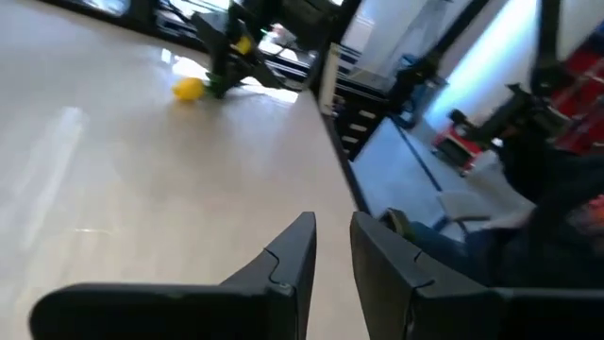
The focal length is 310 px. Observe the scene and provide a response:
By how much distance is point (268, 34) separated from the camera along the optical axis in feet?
1.47

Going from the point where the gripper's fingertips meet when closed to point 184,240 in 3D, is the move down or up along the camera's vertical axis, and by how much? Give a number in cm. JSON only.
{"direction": "down", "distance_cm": 5.1}

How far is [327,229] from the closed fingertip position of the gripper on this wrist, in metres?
0.32

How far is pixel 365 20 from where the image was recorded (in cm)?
307.1

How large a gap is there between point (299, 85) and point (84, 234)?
0.54 meters

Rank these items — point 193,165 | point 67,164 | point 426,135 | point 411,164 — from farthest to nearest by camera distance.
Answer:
point 426,135, point 411,164, point 193,165, point 67,164

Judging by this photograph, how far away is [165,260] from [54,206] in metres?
0.12

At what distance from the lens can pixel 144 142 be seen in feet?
1.28

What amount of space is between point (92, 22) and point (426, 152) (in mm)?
3116

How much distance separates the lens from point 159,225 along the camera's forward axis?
0.32 meters

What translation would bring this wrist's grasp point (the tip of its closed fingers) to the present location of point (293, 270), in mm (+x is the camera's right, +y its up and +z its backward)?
(-13, -1, 45)

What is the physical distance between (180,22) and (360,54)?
302.7 centimetres

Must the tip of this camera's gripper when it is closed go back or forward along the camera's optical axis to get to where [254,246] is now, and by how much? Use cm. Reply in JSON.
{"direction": "forward", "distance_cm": 24.5}

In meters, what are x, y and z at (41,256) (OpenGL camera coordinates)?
(-0.222, -0.070, -0.255)

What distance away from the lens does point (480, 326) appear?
0.129ft

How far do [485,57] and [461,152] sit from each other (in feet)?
3.30

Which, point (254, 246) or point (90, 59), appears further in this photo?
point (90, 59)

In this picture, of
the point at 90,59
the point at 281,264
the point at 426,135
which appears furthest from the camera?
the point at 426,135

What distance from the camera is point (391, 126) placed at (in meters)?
3.26

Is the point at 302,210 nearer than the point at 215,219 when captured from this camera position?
No

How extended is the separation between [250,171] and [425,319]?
0.40 meters

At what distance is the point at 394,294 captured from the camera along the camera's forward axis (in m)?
0.07

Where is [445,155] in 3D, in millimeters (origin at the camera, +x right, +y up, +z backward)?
(1493, 193, -3220)

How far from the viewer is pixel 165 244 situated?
310mm

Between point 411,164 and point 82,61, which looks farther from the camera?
point 411,164

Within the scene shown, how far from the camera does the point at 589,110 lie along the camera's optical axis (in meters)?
3.19

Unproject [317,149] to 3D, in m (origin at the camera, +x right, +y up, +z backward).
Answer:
(0.023, 0.043, -0.552)
